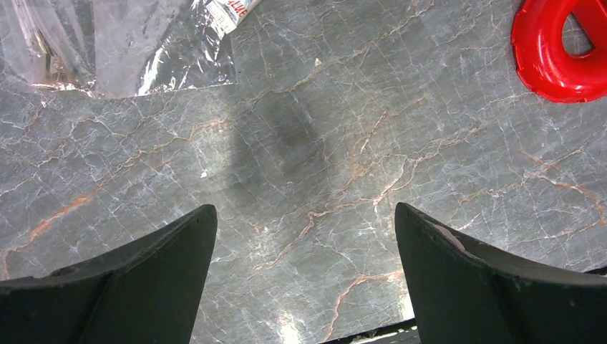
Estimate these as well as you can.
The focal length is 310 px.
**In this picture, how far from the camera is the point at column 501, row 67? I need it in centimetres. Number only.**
20.9

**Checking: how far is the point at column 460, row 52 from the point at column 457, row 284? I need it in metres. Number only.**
0.172

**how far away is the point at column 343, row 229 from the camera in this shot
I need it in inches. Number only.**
9.0

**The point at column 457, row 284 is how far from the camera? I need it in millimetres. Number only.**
88

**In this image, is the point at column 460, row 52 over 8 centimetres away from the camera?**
Yep.

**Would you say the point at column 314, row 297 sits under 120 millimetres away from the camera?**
Nope.

